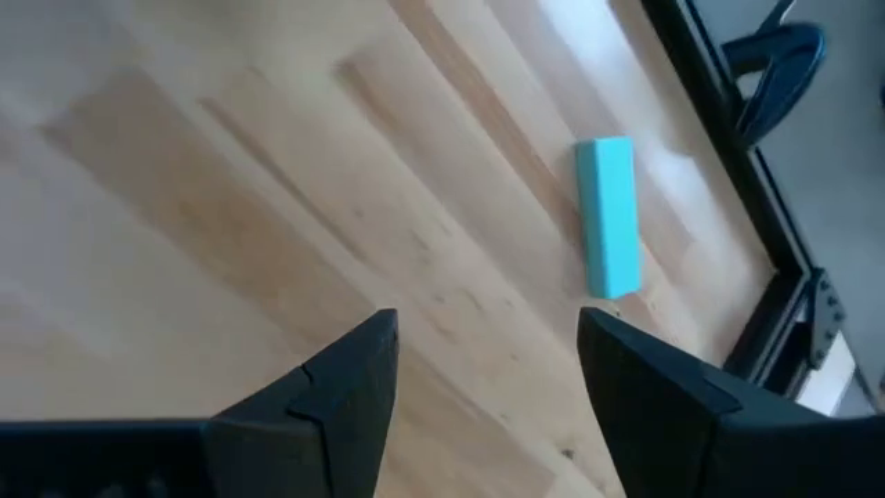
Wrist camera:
What movement along the gripper's own three axes takes its tips to the teal block at (603, 154) in m? Format: JSON Use signs: + is left and down and forward.
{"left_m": -0.073, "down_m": -0.018, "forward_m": 0.156}
